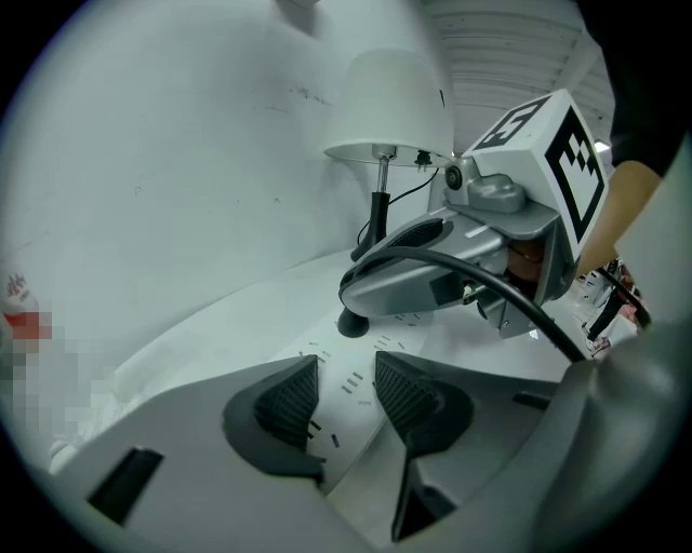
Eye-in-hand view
**I'd like to know which is nearer the camera: point column 430, row 351 or point column 421, row 364.**
Point column 421, row 364.

**I'd like to know which is nearer the camera: point column 261, row 138 or point column 407, row 310.**
Point column 407, row 310.

**I'd like to know which is nearer the camera: point column 256, row 256 or point column 297, row 342.**
Point column 297, row 342.

**From the camera, how far is point column 229, row 293? In cm, please.**
22 cm.

